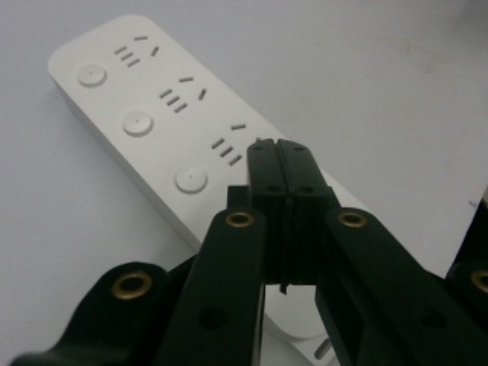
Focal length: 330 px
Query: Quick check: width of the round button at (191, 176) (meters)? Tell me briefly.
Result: roughly 0.014 metres
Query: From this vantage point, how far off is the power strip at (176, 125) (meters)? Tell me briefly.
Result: I'd estimate 0.168 metres.
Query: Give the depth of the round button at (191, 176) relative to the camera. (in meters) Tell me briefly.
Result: Maybe 0.155 metres.
